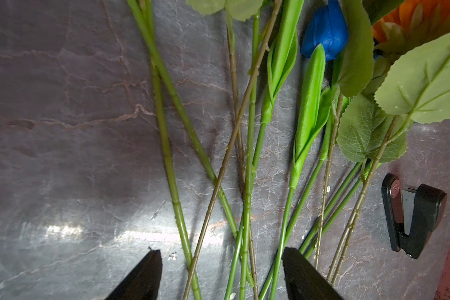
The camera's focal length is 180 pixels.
offset to the stem at x=192, y=271, gripper frame	2.5 centimetres to the left, then 5.4 centimetres down, then 2.7 centimetres forward
the black stapler at x=413, y=207 left/right of gripper	right
fingertip approach distance the black stapler at x=413, y=207	13.9 centimetres
